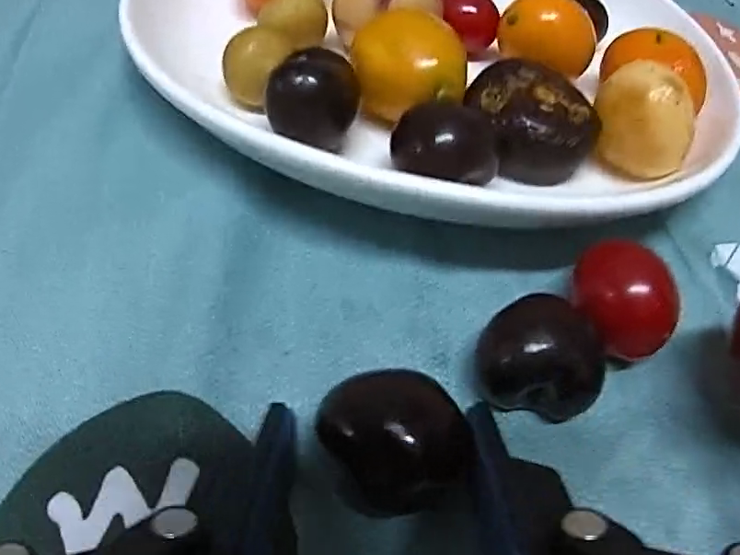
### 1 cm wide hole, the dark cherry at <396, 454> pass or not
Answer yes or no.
no

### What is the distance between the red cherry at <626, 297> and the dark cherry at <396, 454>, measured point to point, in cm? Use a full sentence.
The 3D distance between the red cherry at <626, 297> and the dark cherry at <396, 454> comes to 7.1 cm.

